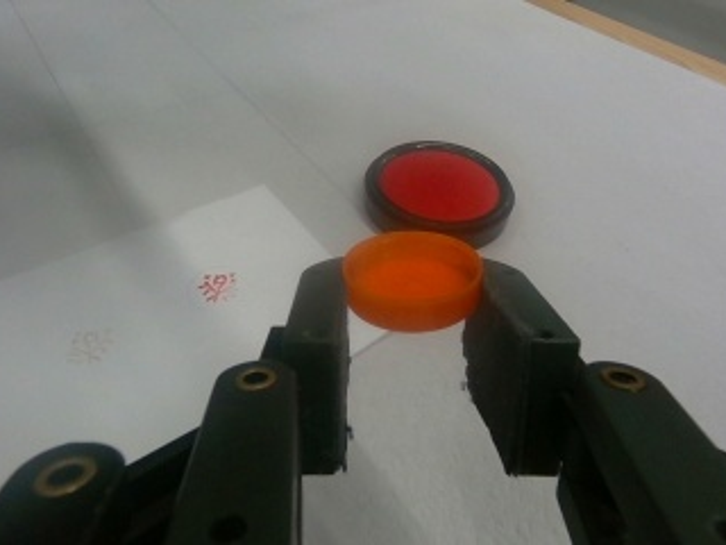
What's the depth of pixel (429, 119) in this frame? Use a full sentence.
The depth of pixel (429, 119) is 29.1 centimeters.
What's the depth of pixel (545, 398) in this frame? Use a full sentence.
The depth of pixel (545, 398) is 7.3 centimeters.
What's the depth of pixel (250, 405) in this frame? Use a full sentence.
The depth of pixel (250, 405) is 6.4 centimeters.
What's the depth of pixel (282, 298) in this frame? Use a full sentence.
The depth of pixel (282, 298) is 19.1 centimeters.
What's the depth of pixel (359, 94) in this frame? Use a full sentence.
The depth of pixel (359, 94) is 30.6 centimeters.
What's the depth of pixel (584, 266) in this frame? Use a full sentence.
The depth of pixel (584, 266) is 21.2 centimeters.
